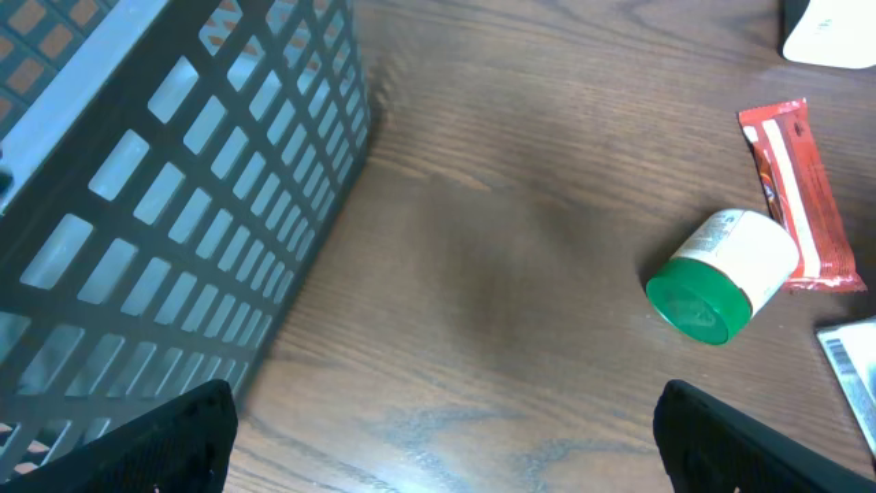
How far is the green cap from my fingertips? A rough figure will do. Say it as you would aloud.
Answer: Twenty-seven centimetres
